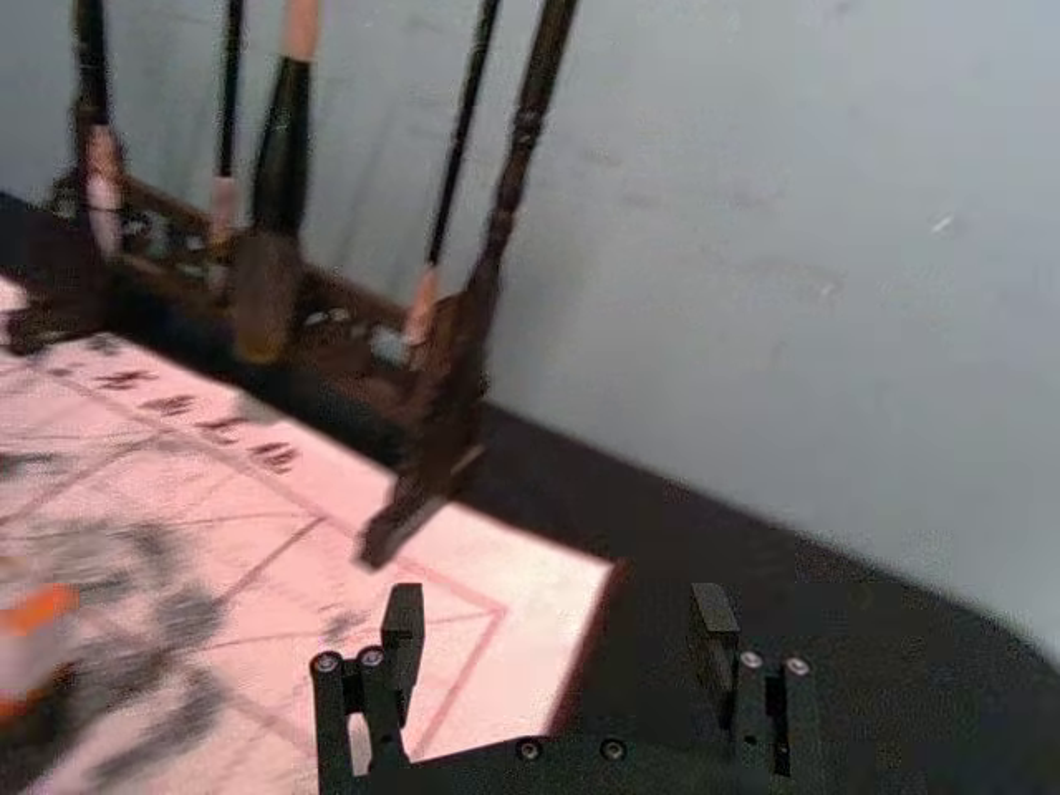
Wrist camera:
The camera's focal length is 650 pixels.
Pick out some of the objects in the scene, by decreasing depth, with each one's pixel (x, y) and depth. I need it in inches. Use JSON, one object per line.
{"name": "calligraphy brush", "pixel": [101, 196], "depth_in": 13.5}
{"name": "calligraphy brush", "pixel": [222, 212], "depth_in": 12.4}
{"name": "calligraphy brush", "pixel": [267, 260], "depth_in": 11.5}
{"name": "white calligraphy practice sheet", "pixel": [207, 540], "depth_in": 11.4}
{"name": "wooden brush stand", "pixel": [434, 401], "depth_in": 11.4}
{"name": "calligraphy brush", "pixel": [419, 320], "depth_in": 11.4}

